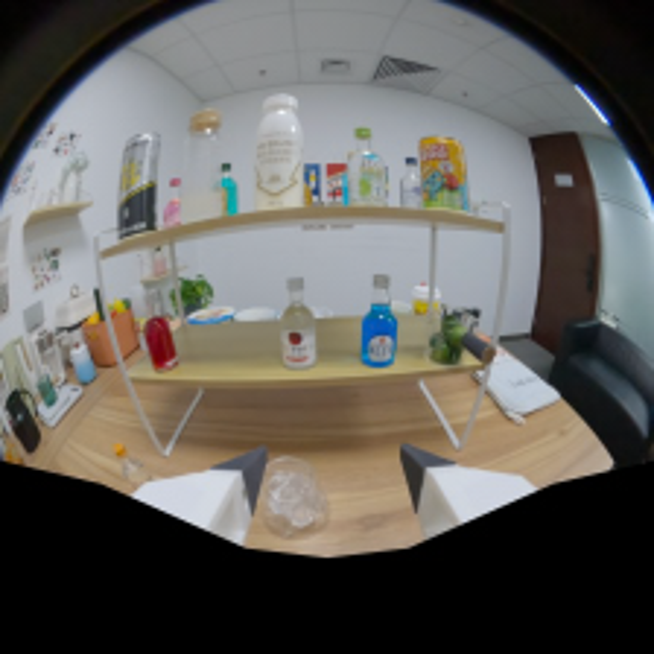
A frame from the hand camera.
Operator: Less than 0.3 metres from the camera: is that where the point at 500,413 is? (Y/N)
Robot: N.
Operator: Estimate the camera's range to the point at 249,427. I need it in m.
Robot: The camera is 0.409 metres from the point at 249,427.
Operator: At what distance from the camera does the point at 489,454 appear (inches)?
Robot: Estimated at 12.1 inches.
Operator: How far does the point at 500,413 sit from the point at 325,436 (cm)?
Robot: Just about 34.2 centimetres.
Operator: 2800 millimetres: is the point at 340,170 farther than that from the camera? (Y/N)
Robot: N.
